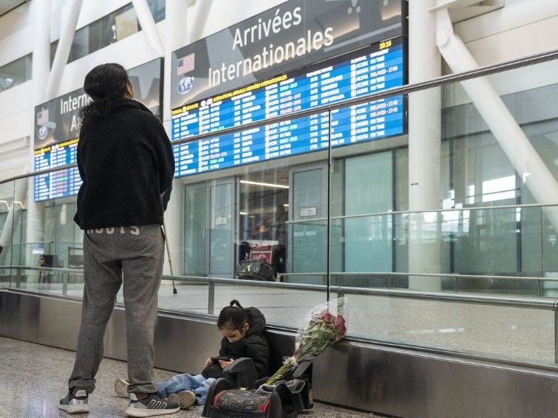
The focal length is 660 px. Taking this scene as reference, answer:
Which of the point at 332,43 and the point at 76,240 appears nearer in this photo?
the point at 76,240

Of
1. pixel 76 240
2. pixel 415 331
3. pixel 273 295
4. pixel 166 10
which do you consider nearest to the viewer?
pixel 415 331

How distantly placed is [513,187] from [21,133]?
16424mm

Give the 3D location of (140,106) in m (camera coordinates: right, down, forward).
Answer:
(-0.62, -0.46, 2.96)

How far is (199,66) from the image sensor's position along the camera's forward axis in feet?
35.2

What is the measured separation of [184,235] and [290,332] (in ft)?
4.27

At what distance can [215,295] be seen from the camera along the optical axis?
378 cm

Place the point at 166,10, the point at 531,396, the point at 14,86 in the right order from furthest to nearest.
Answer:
the point at 14,86 → the point at 166,10 → the point at 531,396

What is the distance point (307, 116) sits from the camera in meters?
3.34

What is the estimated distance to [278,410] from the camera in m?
2.49

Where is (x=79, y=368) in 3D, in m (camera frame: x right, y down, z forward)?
(-0.86, 0.69, 2.84)

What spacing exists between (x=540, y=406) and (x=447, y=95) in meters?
1.28

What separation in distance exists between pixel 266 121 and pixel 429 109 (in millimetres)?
1009

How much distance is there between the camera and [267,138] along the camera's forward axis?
349cm

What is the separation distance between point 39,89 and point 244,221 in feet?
44.9

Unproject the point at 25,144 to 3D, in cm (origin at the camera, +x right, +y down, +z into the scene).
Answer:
(-654, -167, 1705)

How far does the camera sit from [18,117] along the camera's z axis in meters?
17.4

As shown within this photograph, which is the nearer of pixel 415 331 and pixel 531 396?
pixel 531 396

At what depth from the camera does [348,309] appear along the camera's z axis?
307cm

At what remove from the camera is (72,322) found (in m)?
4.75

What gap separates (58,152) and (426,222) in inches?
503

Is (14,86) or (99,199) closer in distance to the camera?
(99,199)

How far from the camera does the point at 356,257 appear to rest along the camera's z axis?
10.2 feet
